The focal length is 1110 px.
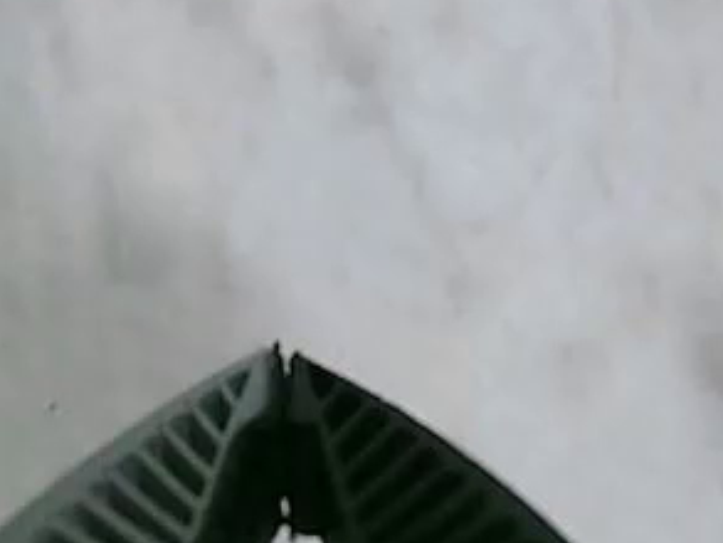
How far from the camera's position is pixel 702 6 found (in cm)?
14.6

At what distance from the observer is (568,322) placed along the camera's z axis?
0.15 metres

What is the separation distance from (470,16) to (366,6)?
1.5 cm

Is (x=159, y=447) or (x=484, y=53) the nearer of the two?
(x=159, y=447)

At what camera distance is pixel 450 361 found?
156mm

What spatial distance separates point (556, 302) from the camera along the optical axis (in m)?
0.15

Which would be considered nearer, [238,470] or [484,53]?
[238,470]

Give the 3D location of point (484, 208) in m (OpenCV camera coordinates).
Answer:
(0.017, -0.009, 0.154)

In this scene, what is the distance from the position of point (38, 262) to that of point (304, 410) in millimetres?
68

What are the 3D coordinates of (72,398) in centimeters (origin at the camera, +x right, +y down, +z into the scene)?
(-4.3, 1.9, 16.7)

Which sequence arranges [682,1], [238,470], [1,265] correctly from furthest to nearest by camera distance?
[1,265]
[682,1]
[238,470]

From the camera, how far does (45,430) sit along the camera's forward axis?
0.17 meters

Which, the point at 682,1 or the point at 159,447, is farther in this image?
the point at 682,1

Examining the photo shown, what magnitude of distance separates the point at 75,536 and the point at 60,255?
7.7cm

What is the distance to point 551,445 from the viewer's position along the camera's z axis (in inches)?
6.08

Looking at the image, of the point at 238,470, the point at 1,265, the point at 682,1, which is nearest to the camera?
the point at 238,470

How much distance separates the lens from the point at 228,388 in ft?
0.40

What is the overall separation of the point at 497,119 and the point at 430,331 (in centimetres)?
3.1

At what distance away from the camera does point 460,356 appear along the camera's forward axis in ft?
0.51

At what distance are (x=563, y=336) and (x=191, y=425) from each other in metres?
0.06

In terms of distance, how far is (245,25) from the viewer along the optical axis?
15.8 centimetres

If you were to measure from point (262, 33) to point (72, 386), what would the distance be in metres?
0.06

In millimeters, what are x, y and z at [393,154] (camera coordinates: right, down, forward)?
(5, -16, 155)
